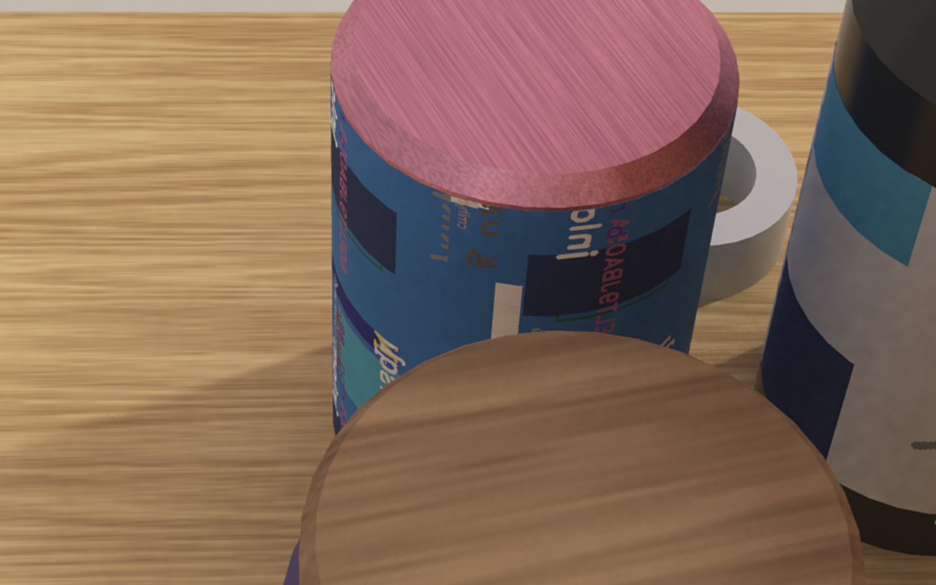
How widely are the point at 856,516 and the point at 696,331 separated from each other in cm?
6.4

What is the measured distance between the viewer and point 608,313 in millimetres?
358

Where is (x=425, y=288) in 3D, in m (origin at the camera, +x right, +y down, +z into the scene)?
(-0.008, -0.001, 0.357)

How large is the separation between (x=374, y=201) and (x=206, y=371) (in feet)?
0.35

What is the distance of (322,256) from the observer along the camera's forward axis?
47.0 centimetres

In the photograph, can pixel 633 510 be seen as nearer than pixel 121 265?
Yes

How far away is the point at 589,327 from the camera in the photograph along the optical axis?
359 millimetres

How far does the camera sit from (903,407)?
0.39 metres

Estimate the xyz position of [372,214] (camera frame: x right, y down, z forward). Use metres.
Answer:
(-0.017, -0.014, 0.355)

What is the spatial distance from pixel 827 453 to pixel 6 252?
19.6 cm

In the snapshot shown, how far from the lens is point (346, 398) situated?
15.94 inches

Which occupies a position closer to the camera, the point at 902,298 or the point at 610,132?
the point at 610,132

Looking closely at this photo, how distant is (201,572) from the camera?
408mm

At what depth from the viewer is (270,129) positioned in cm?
49.8

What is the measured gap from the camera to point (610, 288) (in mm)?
353

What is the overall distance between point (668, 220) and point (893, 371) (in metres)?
0.06
